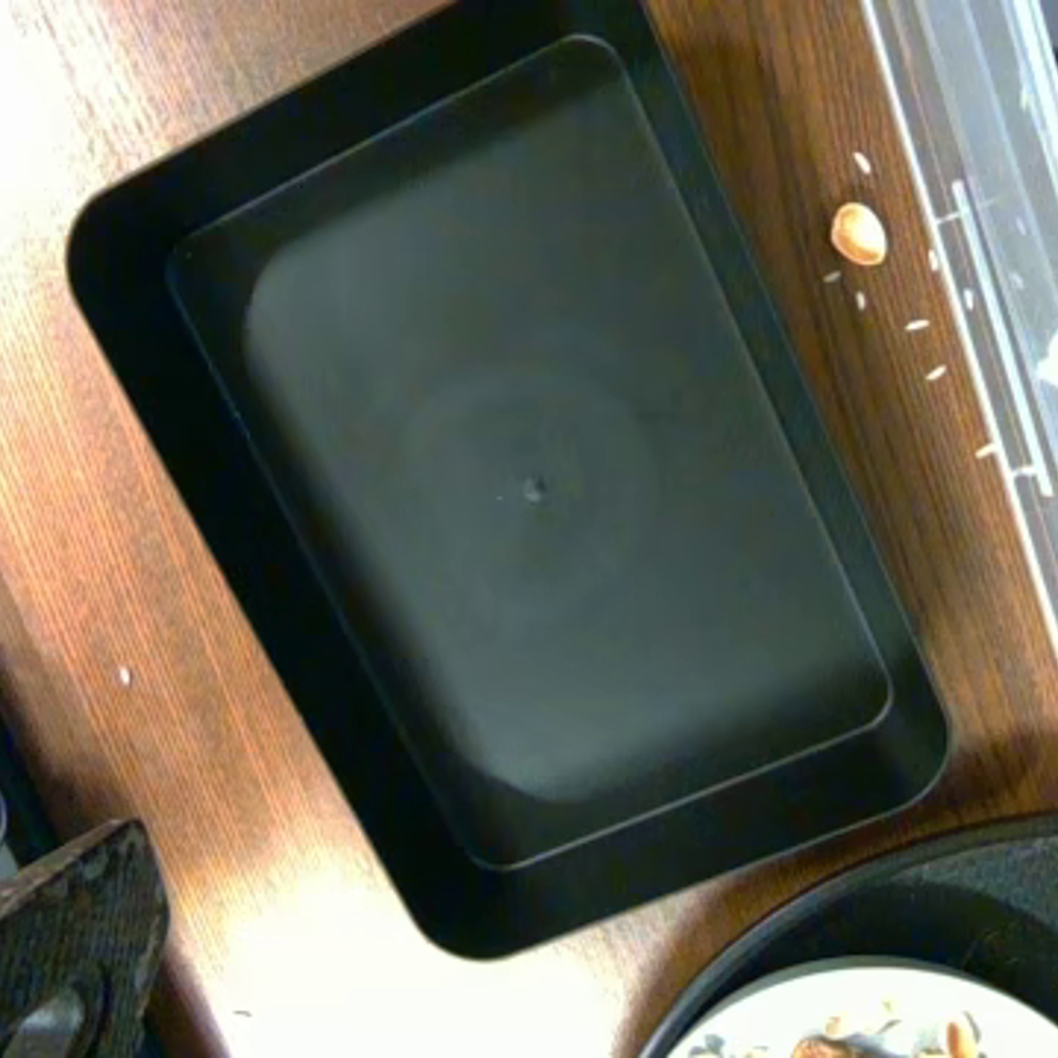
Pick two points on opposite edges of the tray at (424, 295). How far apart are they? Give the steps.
Actual size ≈ 27.3 cm
Edges: (323, 78), (705, 876)
Size in pixels = sqrt((705 - 323)^2 + (876 - 78)^2) = 885 px
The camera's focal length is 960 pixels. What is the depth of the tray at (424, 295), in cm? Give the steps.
Depth = focal length * actual size / size in pixels = 960 * 27.3 / 885 = 29.6 cm
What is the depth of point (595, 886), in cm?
33.2
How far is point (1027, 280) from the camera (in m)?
0.299
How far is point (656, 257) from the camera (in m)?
0.308
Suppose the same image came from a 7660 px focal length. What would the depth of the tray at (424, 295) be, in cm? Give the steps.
Depth = focal length * actual size / size in pixels = 7660 * 27.3 / 885 = 236.3 cm
